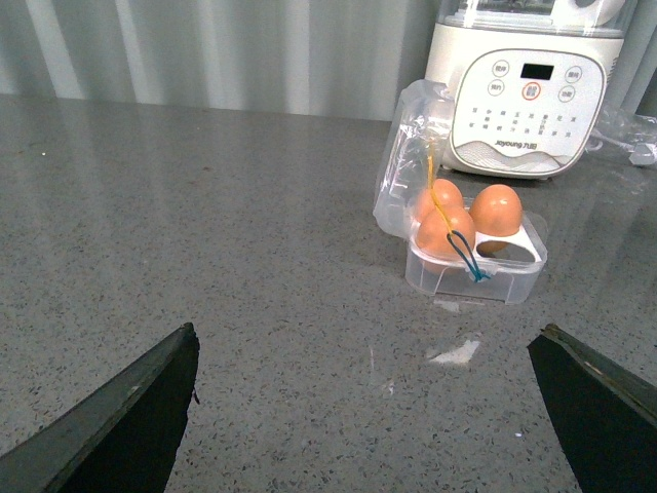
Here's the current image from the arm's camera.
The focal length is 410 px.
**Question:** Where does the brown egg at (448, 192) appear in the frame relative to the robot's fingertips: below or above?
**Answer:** The brown egg at (448, 192) appears above the robot's fingertips in the frame.

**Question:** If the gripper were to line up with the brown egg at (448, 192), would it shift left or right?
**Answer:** Going by the photo, right.

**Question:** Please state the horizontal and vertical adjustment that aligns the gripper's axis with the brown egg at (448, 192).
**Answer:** The gripper should go 0.088 m right and 0.054 m down.

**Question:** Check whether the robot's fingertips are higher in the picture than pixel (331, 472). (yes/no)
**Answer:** Yes.

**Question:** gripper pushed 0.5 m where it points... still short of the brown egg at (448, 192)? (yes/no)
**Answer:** no

